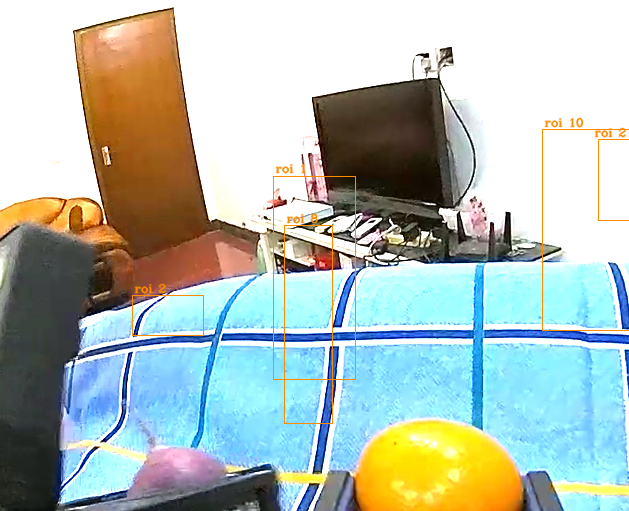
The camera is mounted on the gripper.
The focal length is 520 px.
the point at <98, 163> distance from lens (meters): 4.11
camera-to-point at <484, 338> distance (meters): 0.25
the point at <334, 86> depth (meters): 2.37
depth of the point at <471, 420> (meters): 0.23
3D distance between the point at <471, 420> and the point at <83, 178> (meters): 4.42
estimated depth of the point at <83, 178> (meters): 4.06
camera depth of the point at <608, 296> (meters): 0.24
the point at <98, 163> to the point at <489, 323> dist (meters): 4.41
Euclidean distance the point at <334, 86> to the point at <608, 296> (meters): 2.29
